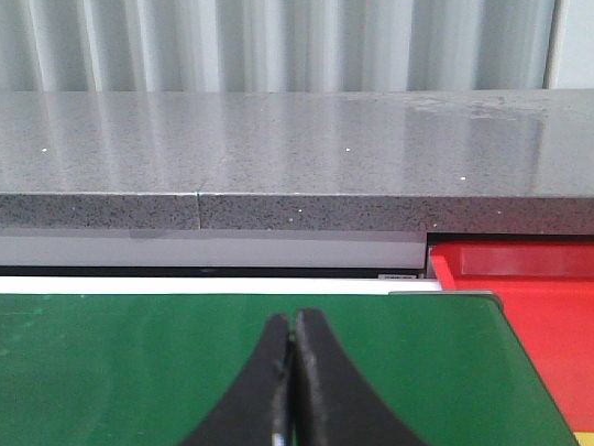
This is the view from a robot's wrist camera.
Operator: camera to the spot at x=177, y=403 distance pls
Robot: Approx. 29.4 cm.
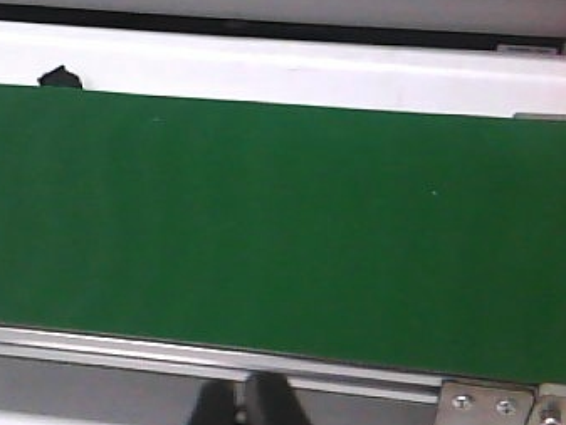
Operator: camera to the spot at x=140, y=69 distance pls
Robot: Approx. 54.7 cm.
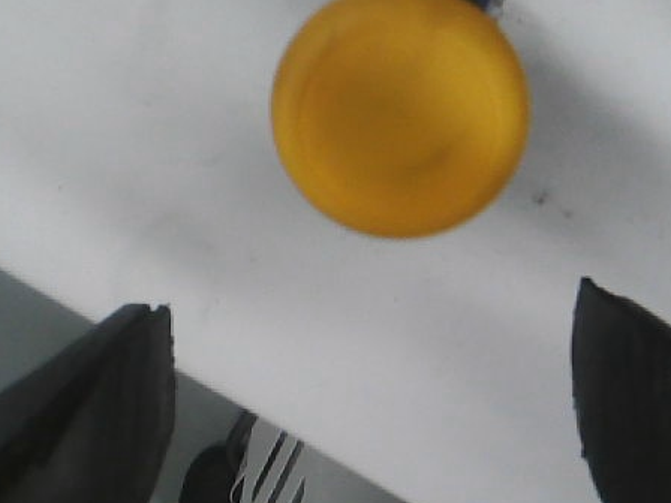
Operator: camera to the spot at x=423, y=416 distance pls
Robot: Approx. 22.3 cm.
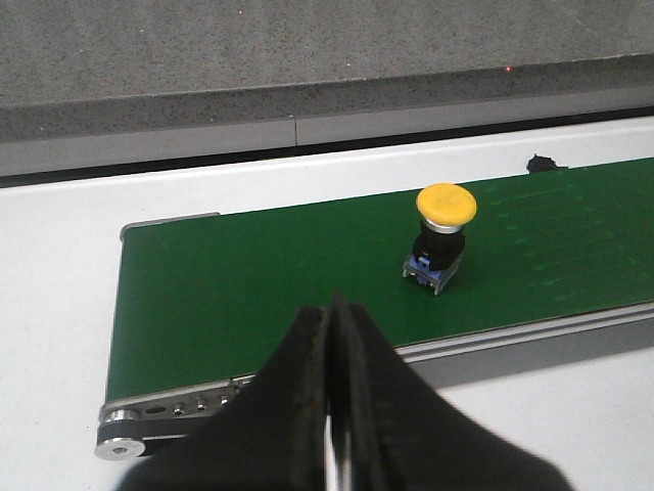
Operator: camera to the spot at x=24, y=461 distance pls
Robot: Approx. 34.2 cm.
